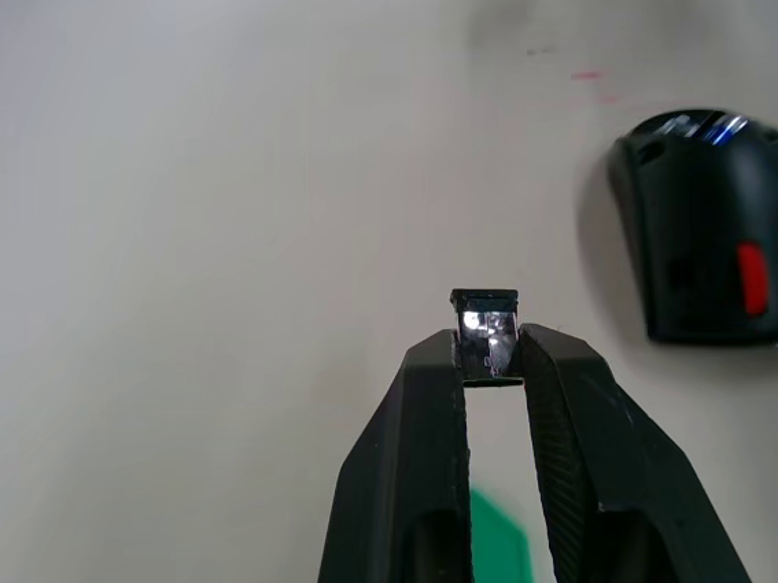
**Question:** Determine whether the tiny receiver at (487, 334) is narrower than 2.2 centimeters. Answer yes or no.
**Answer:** Yes.

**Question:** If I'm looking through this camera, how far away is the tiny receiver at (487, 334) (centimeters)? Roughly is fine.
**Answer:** 10

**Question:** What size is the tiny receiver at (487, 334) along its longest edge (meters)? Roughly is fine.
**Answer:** 0.02

